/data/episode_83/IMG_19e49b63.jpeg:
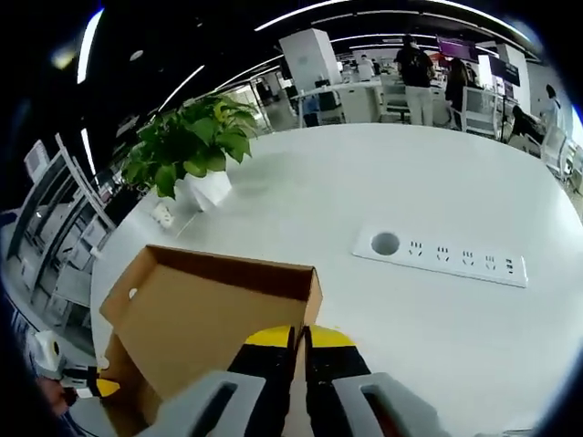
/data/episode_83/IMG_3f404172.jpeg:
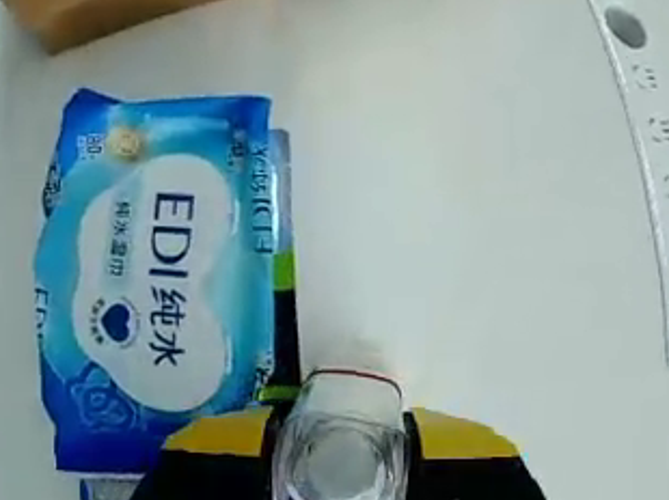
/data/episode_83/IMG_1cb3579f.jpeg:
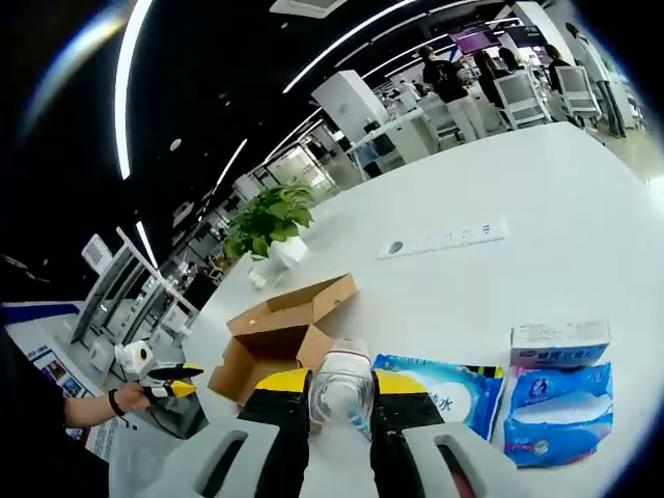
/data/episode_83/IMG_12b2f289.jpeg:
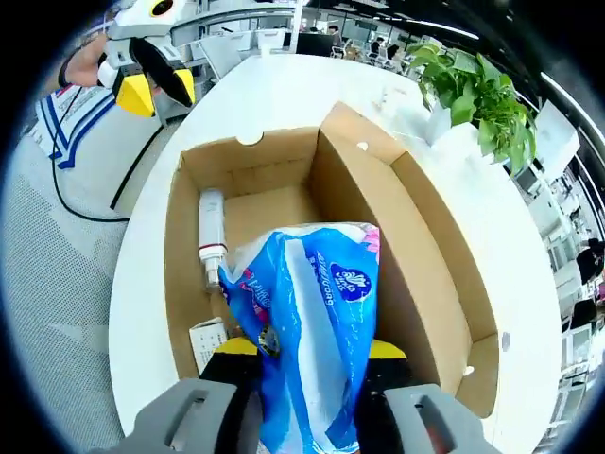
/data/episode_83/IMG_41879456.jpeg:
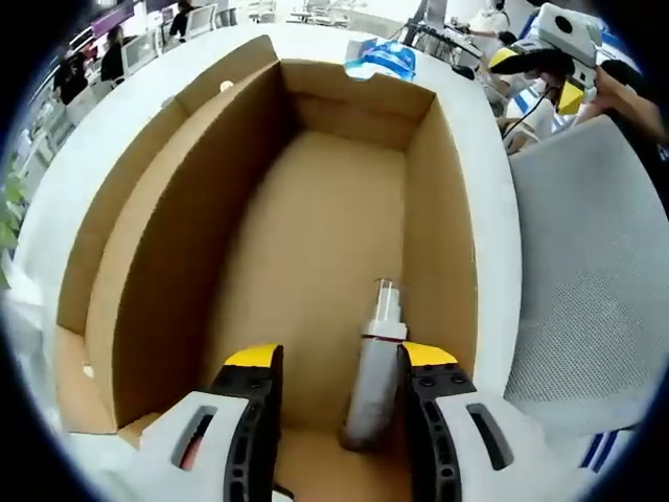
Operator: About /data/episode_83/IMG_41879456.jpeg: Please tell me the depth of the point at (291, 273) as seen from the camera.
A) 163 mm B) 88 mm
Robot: A) 163 mm
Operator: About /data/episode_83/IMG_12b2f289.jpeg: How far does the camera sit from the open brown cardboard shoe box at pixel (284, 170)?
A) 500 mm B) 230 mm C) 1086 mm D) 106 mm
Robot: B) 230 mm
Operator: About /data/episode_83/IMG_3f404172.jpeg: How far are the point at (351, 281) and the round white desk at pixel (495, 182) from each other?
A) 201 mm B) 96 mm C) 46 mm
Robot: B) 96 mm
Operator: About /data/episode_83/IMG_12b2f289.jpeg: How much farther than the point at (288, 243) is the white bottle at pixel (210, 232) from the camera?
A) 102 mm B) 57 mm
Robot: A) 102 mm
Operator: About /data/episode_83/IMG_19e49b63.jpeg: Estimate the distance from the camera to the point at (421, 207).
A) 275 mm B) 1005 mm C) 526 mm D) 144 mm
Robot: A) 275 mm
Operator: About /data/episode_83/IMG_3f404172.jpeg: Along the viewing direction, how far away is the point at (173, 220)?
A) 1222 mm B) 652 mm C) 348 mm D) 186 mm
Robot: D) 186 mm
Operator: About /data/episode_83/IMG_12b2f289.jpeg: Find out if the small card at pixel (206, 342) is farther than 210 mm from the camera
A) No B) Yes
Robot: A) No
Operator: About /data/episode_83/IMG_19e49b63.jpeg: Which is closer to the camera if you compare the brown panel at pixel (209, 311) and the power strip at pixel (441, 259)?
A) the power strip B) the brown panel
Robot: B) the brown panel
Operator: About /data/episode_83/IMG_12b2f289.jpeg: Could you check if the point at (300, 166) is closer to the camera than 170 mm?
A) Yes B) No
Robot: B) No
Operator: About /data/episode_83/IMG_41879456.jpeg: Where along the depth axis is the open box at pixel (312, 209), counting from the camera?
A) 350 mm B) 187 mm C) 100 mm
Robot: B) 187 mm
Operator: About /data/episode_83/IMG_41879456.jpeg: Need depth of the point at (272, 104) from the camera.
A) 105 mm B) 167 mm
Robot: B) 167 mm
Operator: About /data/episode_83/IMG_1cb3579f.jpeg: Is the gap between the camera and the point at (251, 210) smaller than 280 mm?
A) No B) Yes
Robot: A) No
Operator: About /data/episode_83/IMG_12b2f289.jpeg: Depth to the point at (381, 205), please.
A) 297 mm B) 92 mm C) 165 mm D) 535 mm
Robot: C) 165 mm
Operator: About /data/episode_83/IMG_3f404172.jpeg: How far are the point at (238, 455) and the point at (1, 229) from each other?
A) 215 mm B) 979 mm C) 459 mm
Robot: A) 215 mm
